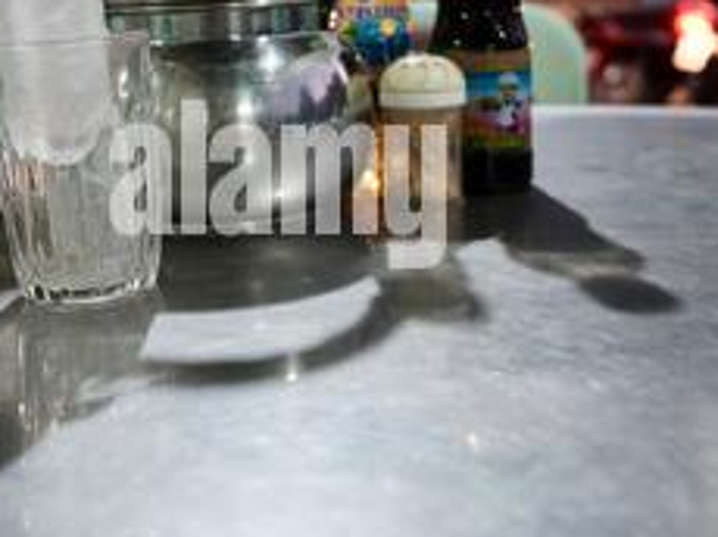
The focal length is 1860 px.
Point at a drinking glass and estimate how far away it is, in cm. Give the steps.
Location: (76, 167)
Edges: (67, 42), (85, 301)
Apparent size = √((85 − 67)² + (301 − 42)²) = 260 px
True size ≈ 13.2 cm
Distance from the camera = focal length × true size ÷ apparent size = 1860 × 13.2 ÷ 260 = 94.4 cm
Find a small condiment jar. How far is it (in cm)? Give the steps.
Location: (416, 110)
Edges: (422, 54), (422, 201)
Apparent size = 201 − 54 = 147 px
True size ≈ 8.4 cm
Distance from the camera = focal length × true size ÷ apparent size = 1860 × 8.4 ÷ 147 = 106.3 cm
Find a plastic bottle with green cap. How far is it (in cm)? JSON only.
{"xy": [485, 7], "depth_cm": 110.7}
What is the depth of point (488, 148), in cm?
111.8
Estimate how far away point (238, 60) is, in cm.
101.4
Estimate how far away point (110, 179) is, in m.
0.951
